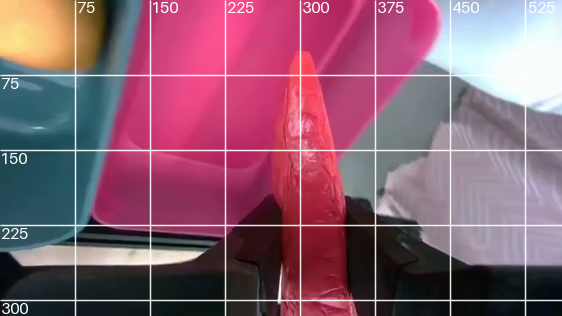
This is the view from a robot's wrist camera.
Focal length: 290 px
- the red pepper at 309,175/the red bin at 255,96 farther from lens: red bin
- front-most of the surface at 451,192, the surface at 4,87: surface at 4,87
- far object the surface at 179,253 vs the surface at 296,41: surface at 179,253
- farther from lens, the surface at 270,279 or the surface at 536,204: surface at 536,204
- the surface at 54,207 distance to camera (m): 0.157
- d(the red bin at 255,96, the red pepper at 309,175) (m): 0.140
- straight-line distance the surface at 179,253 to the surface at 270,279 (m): 0.295
